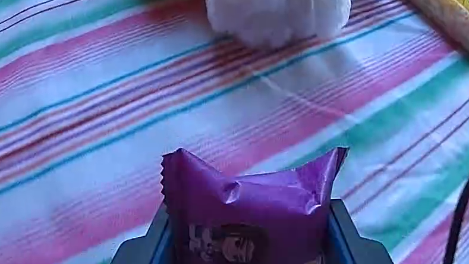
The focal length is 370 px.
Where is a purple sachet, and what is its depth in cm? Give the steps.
Pixel: (254, 231)
Edge pixels: (172, 229), (326, 227)
Size in the image = √((326 - 172)² + (229 - 227)²) = 154 px
True size ≈ 4.3 cm
Distance from the camera = focal length × true size / size in the image = 370 × 4.3 / 154 = 10.3 cm
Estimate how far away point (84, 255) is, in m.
0.119
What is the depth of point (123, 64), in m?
0.172
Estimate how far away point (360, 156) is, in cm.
16.2
